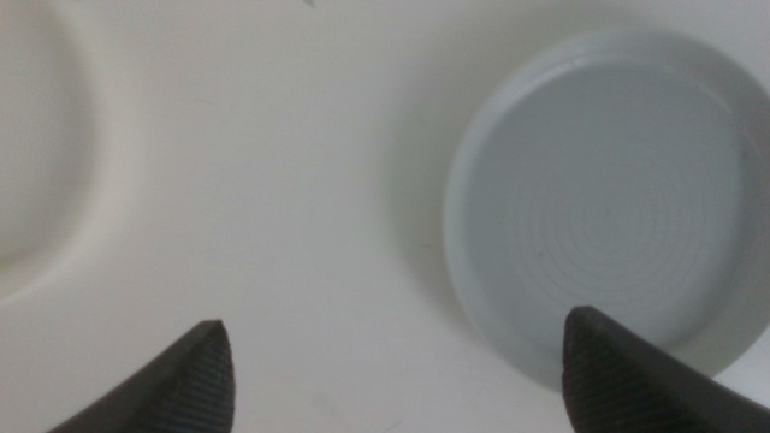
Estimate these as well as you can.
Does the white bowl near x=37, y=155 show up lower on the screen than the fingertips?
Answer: No.
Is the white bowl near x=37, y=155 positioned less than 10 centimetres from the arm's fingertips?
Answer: No.
